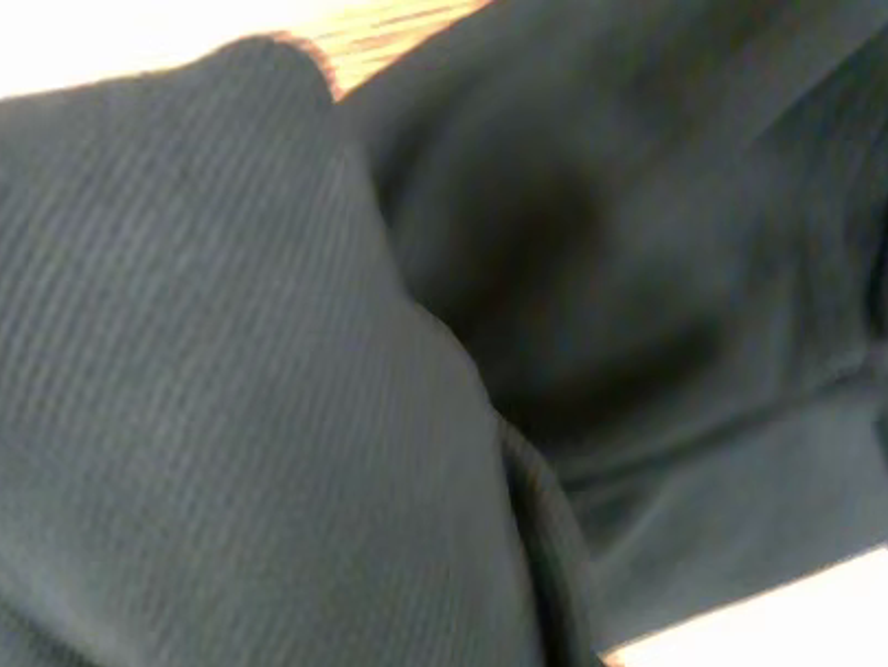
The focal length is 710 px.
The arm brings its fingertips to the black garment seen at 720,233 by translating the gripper 0.069 metres to the right, 0.029 metres up and 0.112 metres forward.
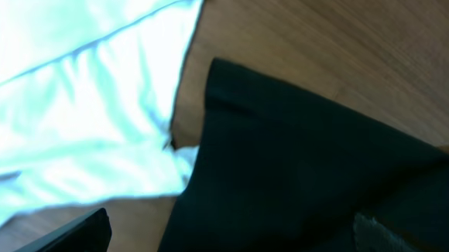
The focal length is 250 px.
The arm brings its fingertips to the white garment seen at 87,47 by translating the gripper 0.107 metres to the left, 0.047 metres up and 0.121 metres forward.
